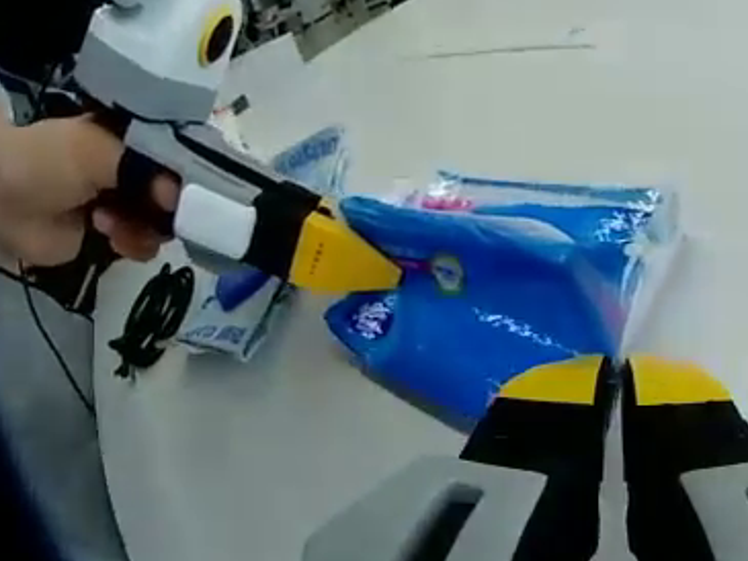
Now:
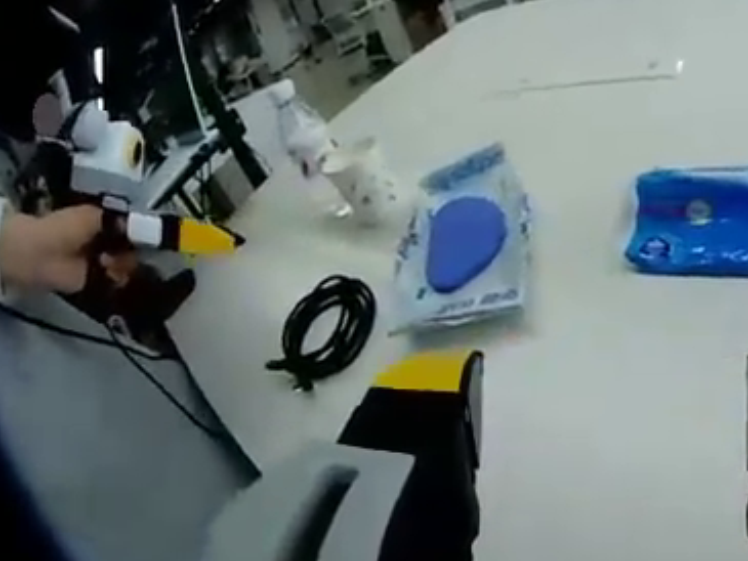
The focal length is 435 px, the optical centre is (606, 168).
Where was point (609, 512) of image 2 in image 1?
out of view
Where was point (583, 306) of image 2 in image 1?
[302, 376]
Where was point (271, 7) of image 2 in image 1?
out of view
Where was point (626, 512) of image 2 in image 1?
out of view
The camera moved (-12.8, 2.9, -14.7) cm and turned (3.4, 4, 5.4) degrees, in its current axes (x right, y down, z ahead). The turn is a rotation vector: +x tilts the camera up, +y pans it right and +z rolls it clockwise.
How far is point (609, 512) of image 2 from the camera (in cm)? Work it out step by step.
Match in image 1: out of view, so can't triangulate
Depth by eye ~ 16.4 cm
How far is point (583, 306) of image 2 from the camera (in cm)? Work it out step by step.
Match in image 1: (302, 376)
Lens distortion: too large to triangulate
Depth by eye ~ 28.2 cm
